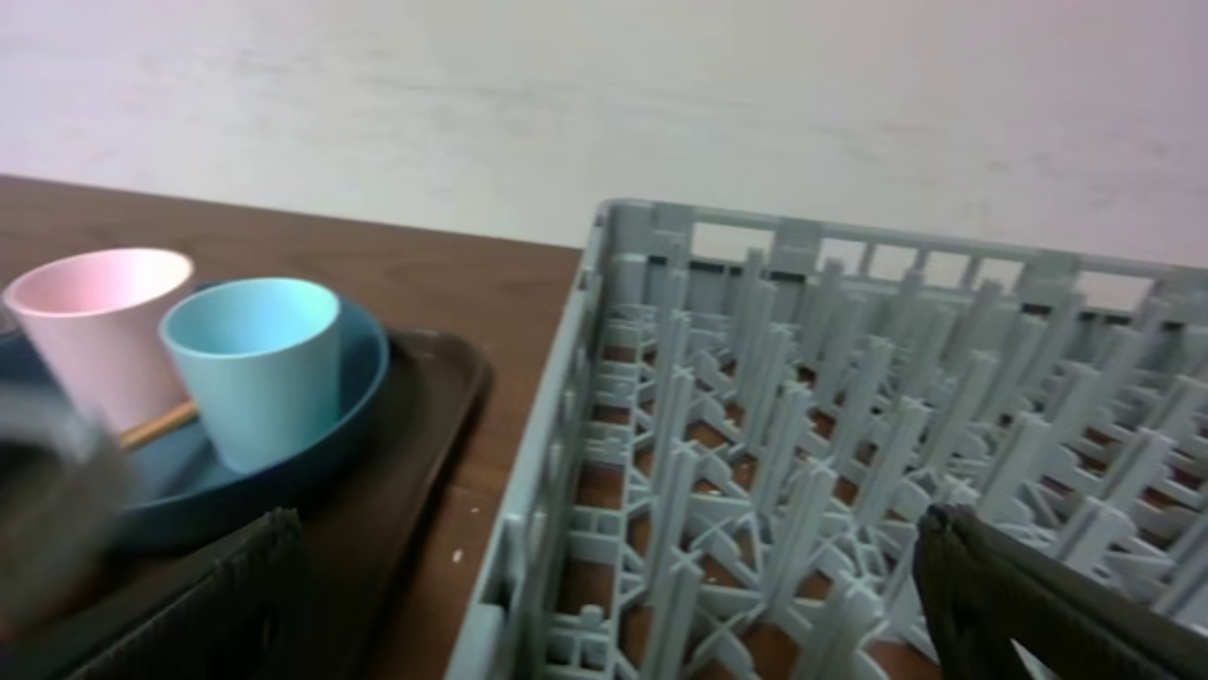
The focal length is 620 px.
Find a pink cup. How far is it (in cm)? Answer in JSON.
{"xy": [102, 318], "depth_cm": 28.1}
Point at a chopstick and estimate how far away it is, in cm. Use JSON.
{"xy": [182, 414], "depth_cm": 30.3}
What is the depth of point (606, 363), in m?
0.41
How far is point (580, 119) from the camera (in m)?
0.56
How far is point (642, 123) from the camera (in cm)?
55.7
